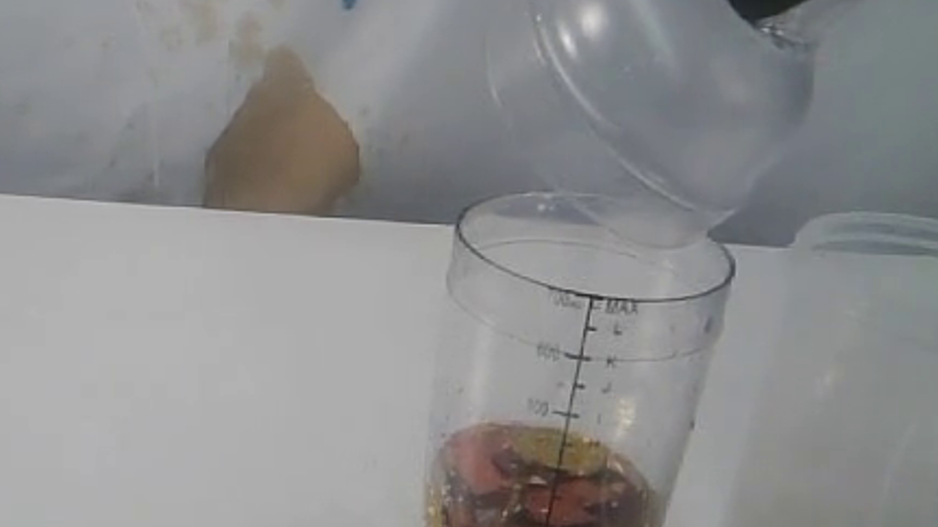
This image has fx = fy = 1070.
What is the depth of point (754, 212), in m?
0.79
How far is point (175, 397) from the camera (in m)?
0.52
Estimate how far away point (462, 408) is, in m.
0.34
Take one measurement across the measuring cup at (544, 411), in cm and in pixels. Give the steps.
True size: about 8.0 cm
Opposite edges: (433, 393), (686, 435)
Apparent size = sqrt((686 - 433)^2 + (435 - 393)^2) = 256 px
